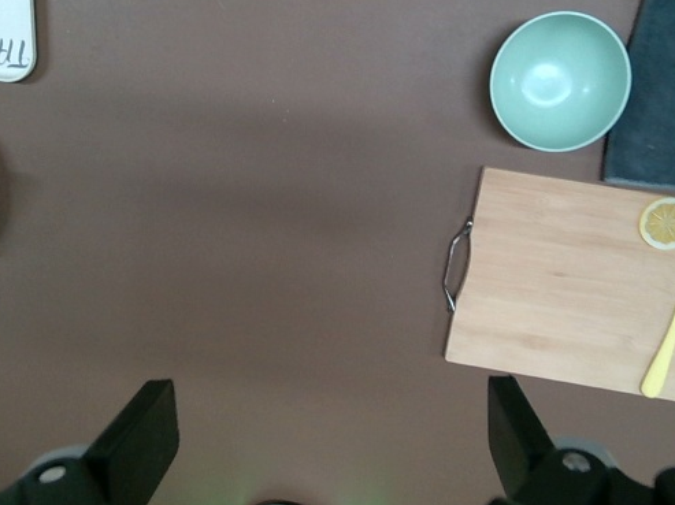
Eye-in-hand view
**Question:** Is the horizontal gap from the wooden cutting board near (567,299) to the right edge bigger than half the image width?
Options: no | yes
**Answer:** no

**Question:** Say someone nudges the mint-green bowl near (562,70) straight away from the middle of the picture. Would it slide right or left?
Options: left | right
**Answer:** right

